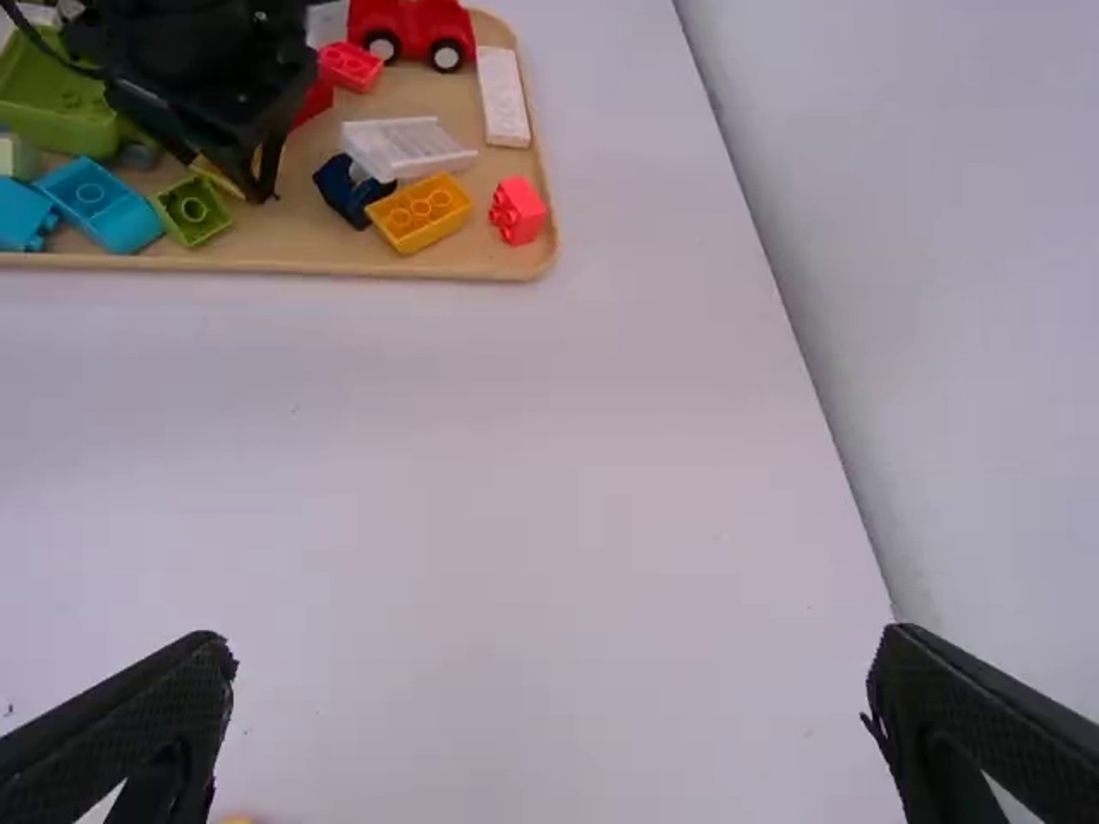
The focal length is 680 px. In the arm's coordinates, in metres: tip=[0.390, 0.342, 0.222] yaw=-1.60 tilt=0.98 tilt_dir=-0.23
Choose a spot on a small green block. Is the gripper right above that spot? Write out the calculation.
Small green block: at (191, 210)
Where the gripper would land: (402, 749)
Error right in the picture ≈ -0.153 m
Error up in the picture ≈ 0.278 m
Picture right, in the arm's axes = (cos(yaw), sin(yaw)) = (cos(-1.60), sin(-1.60)) = (-0.029, -1.000)
Picture up, in the arm's axes = (-sin(yaw), cos(yaw)) = (1.000, -0.029)
Move = error right * picture right + error up * picture up = -0.153 * (-0.029, -1.000) + 0.278 * (1.000, -0.029) = (0.282, 0.145) m
New position = tip + move = (0.390, 0.342) + (0.282, 0.145) = (0.672, 0.487) m
Distance to move = sqrt(0.282^2 + 0.145^2) = 0.317 m
Lined up (within 0.02 m)? 0.317 >= 0.02, so no
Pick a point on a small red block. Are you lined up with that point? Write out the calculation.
Small red block: at (517, 210)
Where the gripper would land: (402, 749)
Error right in the picture ≈ 0.037 m
Error up in the picture ≈ 0.314 m
Picture right, in the arm's axes = (cos(yaw), sin(yaw)) = (cos(-1.60), sin(-1.60)) = (-0.029, -1.000)
Picture up, in the arm's axes = (-sin(yaw), cos(yaw)) = (1.000, -0.029)
Move = error right * picture right + error up * picture up = 0.037 * (-0.029, -1.000) + 0.314 * (1.000, -0.029) = (0.313, -0.046) m
New position = tip + move = (0.390, 0.342) + (0.313, -0.046) = (0.703, 0.296) m
Distance to move = sqrt(0.313^2 + (-0.046)^2) = 0.316 m
Lined up (within 0.02 m)? 0.316 >= 0.02, so no
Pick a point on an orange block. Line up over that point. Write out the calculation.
Orange block: at (421, 213)
Where the gripper would land: (402, 749)
Error right in the picture ≈ -0.023 m (as if seen from straight overhead; perspective puts the point's pixel right of the landing spot)
Error up in the picture ≈ 0.302 m
Picture right, in the arm's axes = (cos(yaw), sin(yaw)) = (cos(-1.60), sin(-1.60)) = (-0.029, -1.000)
Picture up, in the arm's axes = (-sin(yaw), cos(yaw)) = (1.000, -0.029)
Move = error right * picture right + error up * picture up = -0.023 * (-0.029, -1.000) + 0.302 * (1.000, -0.029) = (0.303, 0.014) m
New position = tip + move = (0.390, 0.342) + (0.303, 0.014) = (0.693, 0.356) m
Distance to move = sqrt(0.303^2 + 0.014^2) = 0.303 m
Lined up before the move (within 0.02 m)? 0.303 >= 0.02, so no
